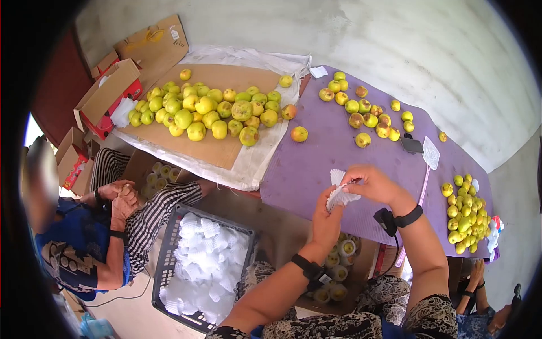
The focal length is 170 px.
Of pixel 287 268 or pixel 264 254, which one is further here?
pixel 264 254

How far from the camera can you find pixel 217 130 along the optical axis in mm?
533

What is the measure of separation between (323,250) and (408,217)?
0.190 metres

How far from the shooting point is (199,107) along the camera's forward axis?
0.506m

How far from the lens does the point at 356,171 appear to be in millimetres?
336

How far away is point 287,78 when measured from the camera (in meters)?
0.697

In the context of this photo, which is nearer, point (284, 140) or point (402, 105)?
point (284, 140)

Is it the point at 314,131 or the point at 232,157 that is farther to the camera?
the point at 314,131

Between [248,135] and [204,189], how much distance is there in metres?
0.361

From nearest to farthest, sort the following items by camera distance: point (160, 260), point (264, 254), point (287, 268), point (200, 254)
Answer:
1. point (287, 268)
2. point (160, 260)
3. point (200, 254)
4. point (264, 254)

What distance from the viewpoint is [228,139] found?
57.3cm

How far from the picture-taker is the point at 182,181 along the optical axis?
676 mm

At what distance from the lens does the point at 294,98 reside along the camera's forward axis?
0.700 m

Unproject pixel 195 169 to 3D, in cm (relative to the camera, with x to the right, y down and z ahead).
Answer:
(-29.5, -1.7, 50.3)

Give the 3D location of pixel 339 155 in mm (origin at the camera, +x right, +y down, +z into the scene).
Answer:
(183, -68, 594)

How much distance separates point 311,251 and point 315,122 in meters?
0.473

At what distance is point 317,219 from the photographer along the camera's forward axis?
37.5 centimetres

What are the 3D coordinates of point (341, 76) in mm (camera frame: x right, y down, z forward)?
(281, -511, 763)

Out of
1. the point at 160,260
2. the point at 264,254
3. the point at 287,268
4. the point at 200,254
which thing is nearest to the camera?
the point at 287,268

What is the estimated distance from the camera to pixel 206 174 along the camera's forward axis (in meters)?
0.504

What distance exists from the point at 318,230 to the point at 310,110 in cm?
49.0

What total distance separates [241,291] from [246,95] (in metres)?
0.669

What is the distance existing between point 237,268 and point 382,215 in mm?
602
